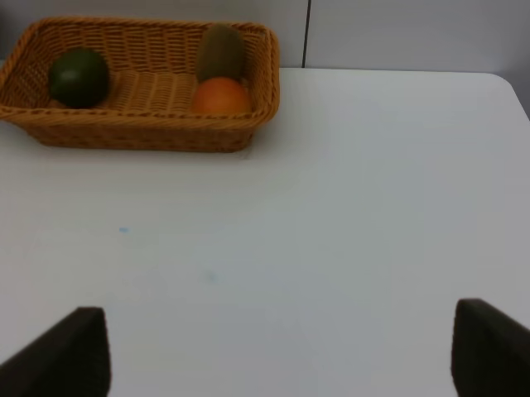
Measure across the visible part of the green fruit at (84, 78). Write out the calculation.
Physical span ≈ 6.5 cm
Endpoints: (49, 78), (108, 78)
Span in pixels = 108 − 49 = 59 px
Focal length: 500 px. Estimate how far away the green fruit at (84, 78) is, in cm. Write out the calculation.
Distance from the camera = focal length × physical span / span in pixels = 500 × 6.5 / 59 = 55.1 cm
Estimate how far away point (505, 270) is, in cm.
47.2
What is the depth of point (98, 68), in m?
0.585
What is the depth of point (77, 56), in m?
0.575
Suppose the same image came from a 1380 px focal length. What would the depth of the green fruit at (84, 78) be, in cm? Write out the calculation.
Distance from the camera = focal length × physical span / span in pixels = 1380 × 6.5 / 59 = 152.0 cm
